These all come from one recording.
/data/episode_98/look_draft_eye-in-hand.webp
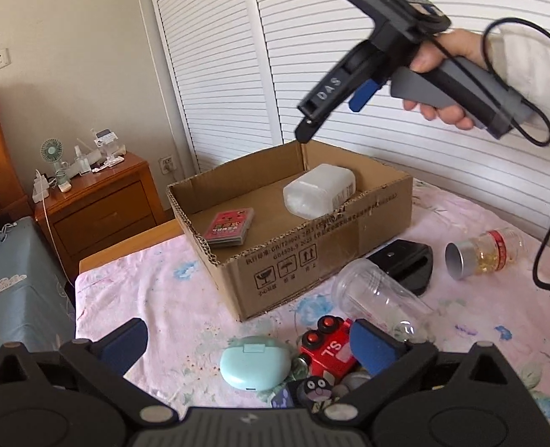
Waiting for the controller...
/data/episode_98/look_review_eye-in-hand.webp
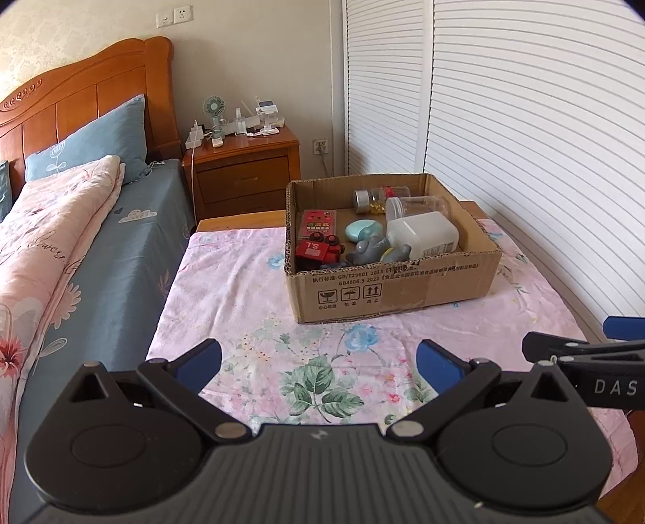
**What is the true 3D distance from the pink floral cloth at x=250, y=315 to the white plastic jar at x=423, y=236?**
24.2 centimeters.

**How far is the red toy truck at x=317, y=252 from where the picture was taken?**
37.7 centimeters.

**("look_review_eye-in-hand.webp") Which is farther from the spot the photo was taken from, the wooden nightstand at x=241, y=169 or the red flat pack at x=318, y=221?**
The wooden nightstand.

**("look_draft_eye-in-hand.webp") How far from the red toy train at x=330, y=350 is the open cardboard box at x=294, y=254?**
10.0 centimeters.

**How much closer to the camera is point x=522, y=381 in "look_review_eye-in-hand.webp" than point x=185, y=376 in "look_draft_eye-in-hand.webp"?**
17.5 centimeters.

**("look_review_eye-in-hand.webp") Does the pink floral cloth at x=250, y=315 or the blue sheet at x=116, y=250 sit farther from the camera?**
The blue sheet.

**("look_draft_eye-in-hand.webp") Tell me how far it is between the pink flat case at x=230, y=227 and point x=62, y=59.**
134.3 centimeters.

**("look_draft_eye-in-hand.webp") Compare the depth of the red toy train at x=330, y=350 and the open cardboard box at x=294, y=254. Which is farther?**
The open cardboard box.

